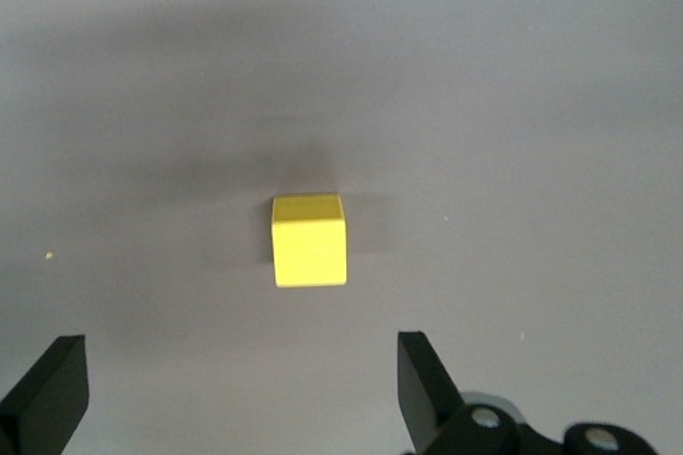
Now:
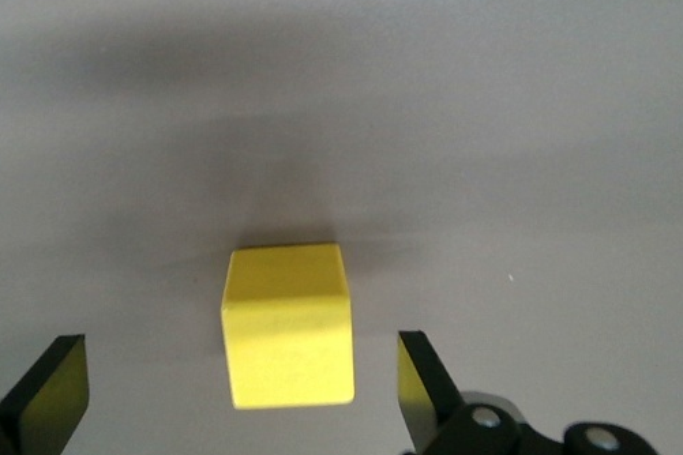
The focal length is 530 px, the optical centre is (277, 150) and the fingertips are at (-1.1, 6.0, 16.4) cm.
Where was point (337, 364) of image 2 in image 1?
[337, 258]
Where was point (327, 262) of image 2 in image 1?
[332, 203]
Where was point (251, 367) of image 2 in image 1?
[287, 259]
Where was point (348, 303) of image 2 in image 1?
[344, 222]
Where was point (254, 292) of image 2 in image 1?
[289, 217]
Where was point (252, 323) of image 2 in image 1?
[289, 232]
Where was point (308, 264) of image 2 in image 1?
[321, 204]
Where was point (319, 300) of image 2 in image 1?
[328, 221]
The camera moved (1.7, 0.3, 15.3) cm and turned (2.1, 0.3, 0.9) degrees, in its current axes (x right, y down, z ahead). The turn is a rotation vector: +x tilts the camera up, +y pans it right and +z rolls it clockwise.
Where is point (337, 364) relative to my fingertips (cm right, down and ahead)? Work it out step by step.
Same point in image 1: (337, 258)
Lens distortion: small
Without the rotation = (337, 258) rotated by (-2.1, -0.3, -0.9) degrees = (337, 277)
Shift in y = 277 - 364 = -87 px
Pixels from centre = 277 - 150 = 127 px
Depth = (focal length · move down - pixels from centre · move ahead) / shift = (530 · 0.3 - 127 · 15.3) / (-87) = (159 - 1943.1) / (-87) = -1784.1 / (-87) = 20.5 cm
Right of the camera = (x - centre x) · depth / focal length = (337 - 277) · 20.5 / 530 = 2.3 cm
Down from the camera = (y - centre y) · depth / focal length = (364 - 150) · 20.5 / 530 = 8.3 cm
From the fingertips = (right, down, depth) - fingertips = (2.3, 8.3, 20.5) - (-1.1, 6.0, 16.4) = (3.4, 2.3, 4.1) cm
Would the fingertips close on that exact spot? no
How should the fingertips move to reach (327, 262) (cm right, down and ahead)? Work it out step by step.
Same point in image 1: (332, 203)
Lens distortion: small
Without the rotation = (332, 203) rotated by (-2.1, -0.3, -0.9) degrees = (330, 222)
Shift in y = 222 - 262 = -40 px
Pixels from centre = 222 - 150 = 72 px
Depth = (focal length · move down - pixels from centre · move ahead) / shift = (530 · 0.3 - 72 · 15.3) / (-40) = (159 - 1101.6) / (-40) = -942.6 / (-40) = 23.6 cm
Right of the camera = (x - centre x) · depth / focal length = (327 - 277) · 23.6 / 530 = 2.2 cm
Down from the camera = (y - centre y) · depth / focal length = (262 - 150) · 23.6 / 530 = 5.0 cm
From the fingertips = (right, down, depth) - fingertips = (2.2, 5.0, 23.6) - (-1.1, 6.0, 16.4) = (3.3, -1.0, 7.2) cm
Would the fingertips close on that exact spot? no
